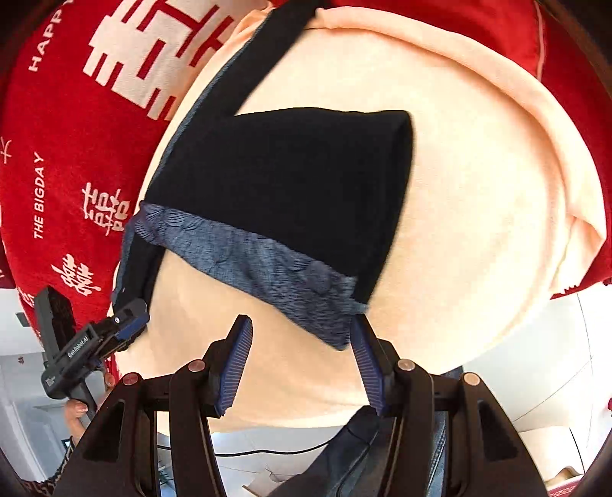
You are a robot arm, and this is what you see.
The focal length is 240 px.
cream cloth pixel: [477, 190]
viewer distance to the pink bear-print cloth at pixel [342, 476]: No pink bear-print cloth in this image
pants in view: True
